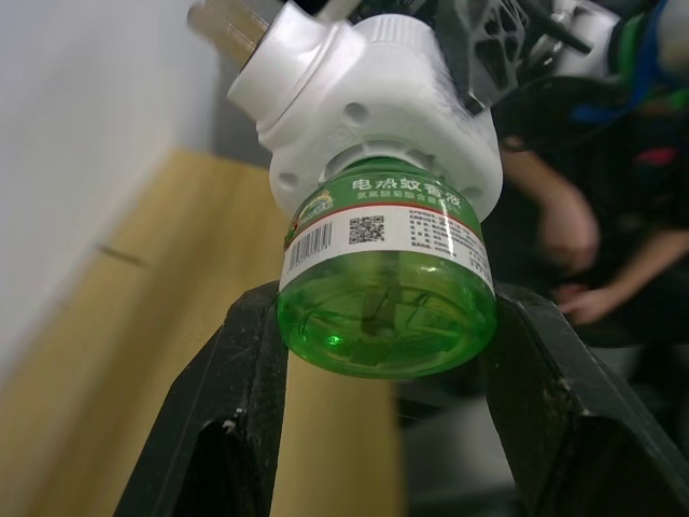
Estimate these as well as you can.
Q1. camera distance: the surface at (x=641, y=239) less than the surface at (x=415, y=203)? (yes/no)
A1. No

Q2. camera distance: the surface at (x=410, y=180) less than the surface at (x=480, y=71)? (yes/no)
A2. Yes

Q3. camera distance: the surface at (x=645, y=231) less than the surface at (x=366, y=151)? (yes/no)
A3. No

